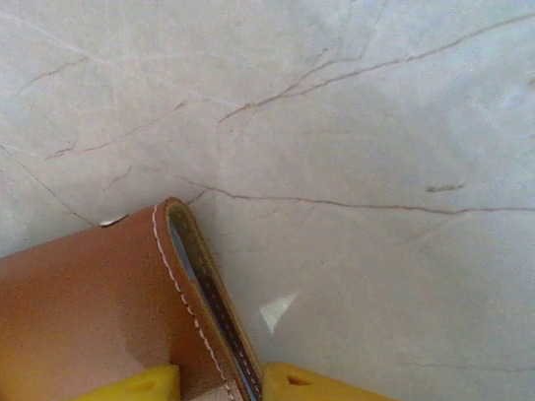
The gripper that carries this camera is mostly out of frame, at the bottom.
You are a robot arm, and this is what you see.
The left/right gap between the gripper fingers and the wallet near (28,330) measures 5cm left.
